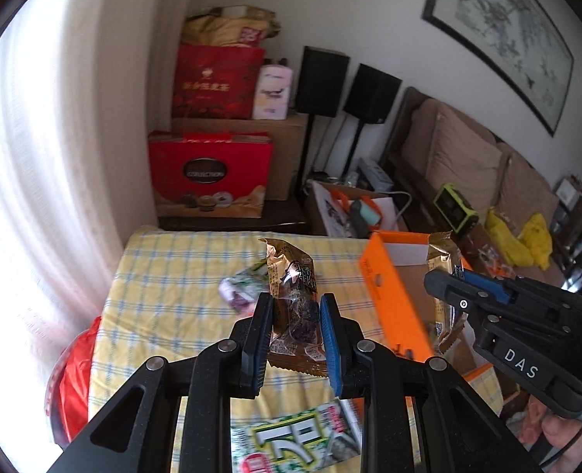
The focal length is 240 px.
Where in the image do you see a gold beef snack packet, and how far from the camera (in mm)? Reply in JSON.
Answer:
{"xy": [294, 292], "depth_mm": 119}

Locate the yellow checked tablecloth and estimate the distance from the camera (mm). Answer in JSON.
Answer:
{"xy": [174, 285], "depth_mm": 296}

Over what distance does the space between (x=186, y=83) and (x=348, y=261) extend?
1.853 feet

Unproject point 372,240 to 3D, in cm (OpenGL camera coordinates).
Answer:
(12.1, -0.5, -34.2)

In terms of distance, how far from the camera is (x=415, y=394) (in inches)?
2.34

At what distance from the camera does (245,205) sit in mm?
658

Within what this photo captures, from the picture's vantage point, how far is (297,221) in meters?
0.728

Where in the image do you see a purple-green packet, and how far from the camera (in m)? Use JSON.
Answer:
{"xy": [239, 292], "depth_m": 0.238}

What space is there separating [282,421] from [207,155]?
54.1cm

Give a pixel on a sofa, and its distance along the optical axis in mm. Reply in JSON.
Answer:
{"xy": [472, 160], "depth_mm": 801}

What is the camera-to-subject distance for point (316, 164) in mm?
1088

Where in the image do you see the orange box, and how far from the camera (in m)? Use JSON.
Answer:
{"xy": [391, 296], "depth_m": 0.286}

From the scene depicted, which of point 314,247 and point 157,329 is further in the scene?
point 314,247

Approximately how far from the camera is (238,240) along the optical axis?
0.372 meters

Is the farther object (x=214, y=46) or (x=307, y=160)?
(x=307, y=160)

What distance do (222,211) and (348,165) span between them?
0.634 m

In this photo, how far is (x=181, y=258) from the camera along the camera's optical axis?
1.080 ft

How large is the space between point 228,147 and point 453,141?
0.877m

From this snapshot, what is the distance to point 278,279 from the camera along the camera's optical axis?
0.418 ft

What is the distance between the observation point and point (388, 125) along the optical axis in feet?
3.299

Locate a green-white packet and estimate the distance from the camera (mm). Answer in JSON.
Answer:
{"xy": [298, 440], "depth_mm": 171}

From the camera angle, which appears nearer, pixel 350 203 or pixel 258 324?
pixel 258 324

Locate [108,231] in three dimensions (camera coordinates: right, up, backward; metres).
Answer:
(-0.273, 0.009, -0.283)
